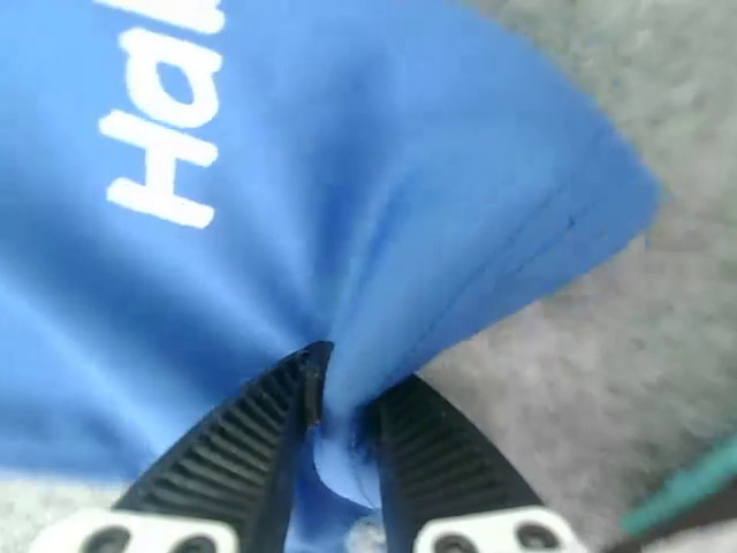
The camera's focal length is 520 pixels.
viewer distance to the spot at pixel column 461, row 163 = 4.2 inches
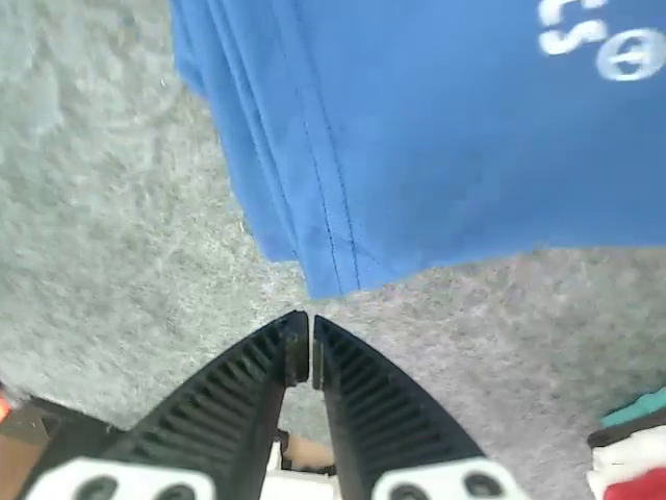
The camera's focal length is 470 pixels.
viewer distance to the spot at pixel column 87, row 350 = 9.2 inches
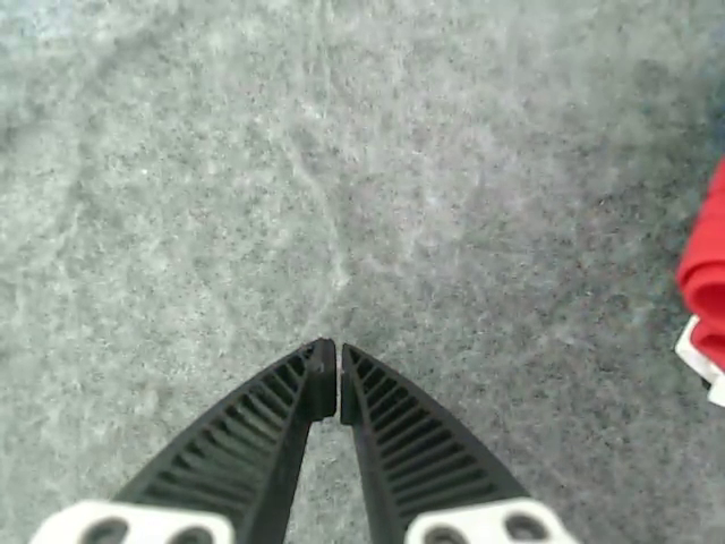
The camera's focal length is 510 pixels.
viewer distance to the spot at pixel column 70, row 67 = 6.3 inches
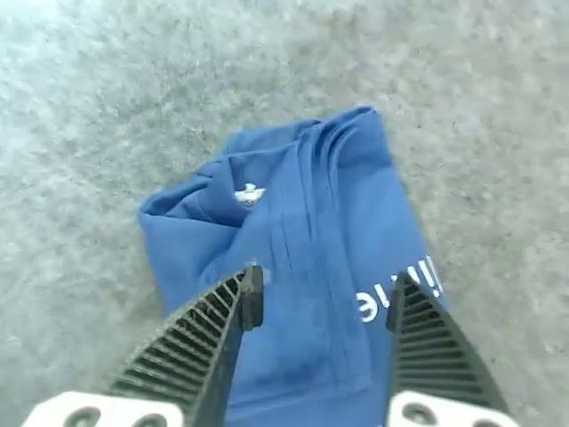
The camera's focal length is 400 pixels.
viewer distance to the spot at pixel column 236, row 282 = 4.9 inches
